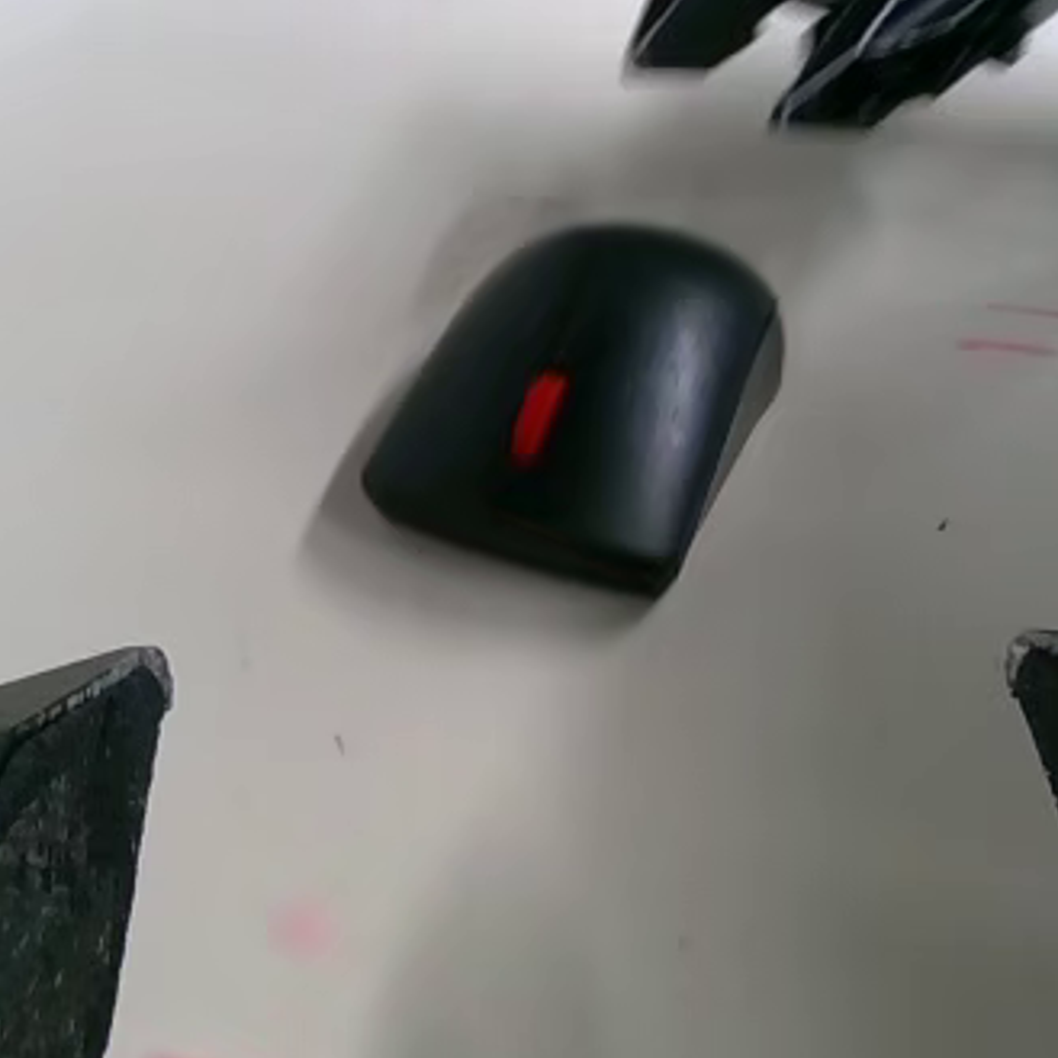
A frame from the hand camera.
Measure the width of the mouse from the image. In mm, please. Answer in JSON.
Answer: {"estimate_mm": 60}
